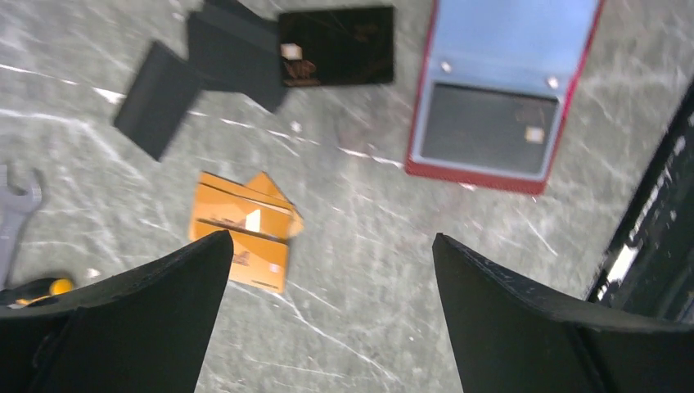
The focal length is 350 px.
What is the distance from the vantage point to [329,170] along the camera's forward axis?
0.284 metres

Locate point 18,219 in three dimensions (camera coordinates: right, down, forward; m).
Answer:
(-0.316, 0.020, 0.337)

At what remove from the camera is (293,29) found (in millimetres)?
257

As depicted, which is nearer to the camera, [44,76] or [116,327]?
[116,327]

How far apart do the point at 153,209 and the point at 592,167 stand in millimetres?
361

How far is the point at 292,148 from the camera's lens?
0.932 feet

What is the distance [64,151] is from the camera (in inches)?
12.49

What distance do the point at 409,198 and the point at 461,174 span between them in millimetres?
43

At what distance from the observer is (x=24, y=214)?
33.6 centimetres

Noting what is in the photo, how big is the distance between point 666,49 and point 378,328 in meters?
0.293

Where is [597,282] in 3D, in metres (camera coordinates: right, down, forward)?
(0.199, 0.066, 0.277)

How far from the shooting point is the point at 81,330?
0.065 m

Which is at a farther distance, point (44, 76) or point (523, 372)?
point (44, 76)

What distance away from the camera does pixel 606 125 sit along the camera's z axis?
0.245 metres

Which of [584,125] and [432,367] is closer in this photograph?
[584,125]

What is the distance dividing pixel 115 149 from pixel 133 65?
7.5 cm

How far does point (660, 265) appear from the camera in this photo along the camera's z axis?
0.867 ft

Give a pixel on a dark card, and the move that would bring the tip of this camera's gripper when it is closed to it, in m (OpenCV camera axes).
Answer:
(487,127), offset (0.106, -0.068, 0.101)
